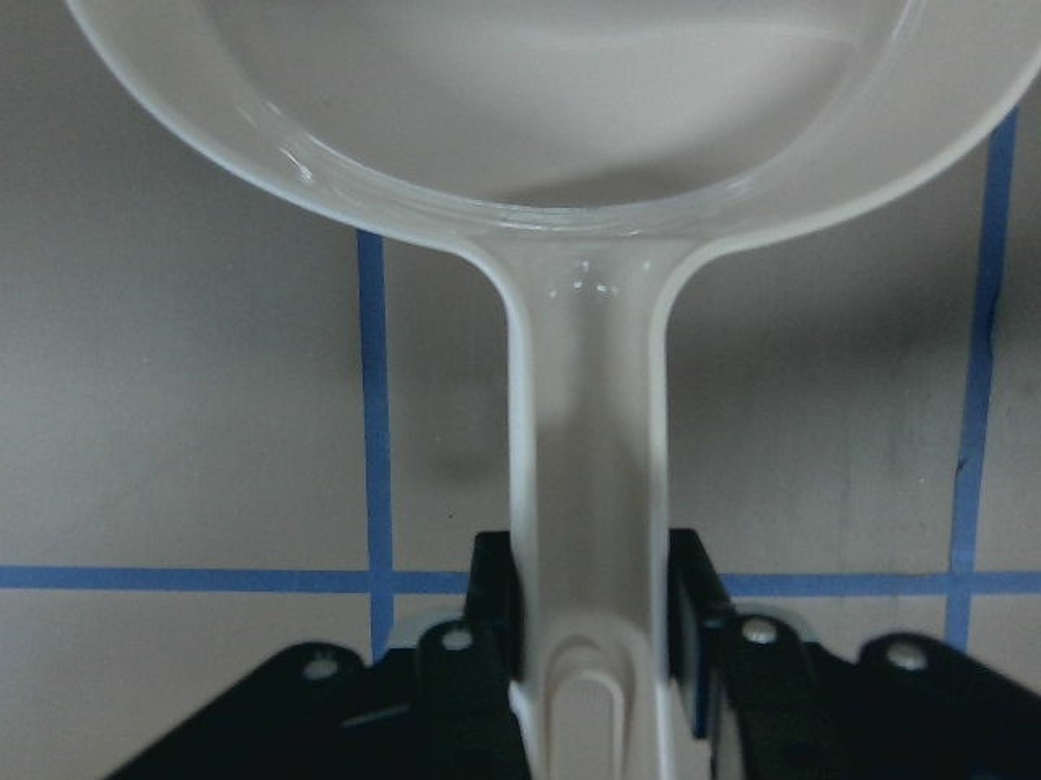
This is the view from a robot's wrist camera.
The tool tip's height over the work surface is 6 in.
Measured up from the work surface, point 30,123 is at 0 in.
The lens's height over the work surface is 12 in.
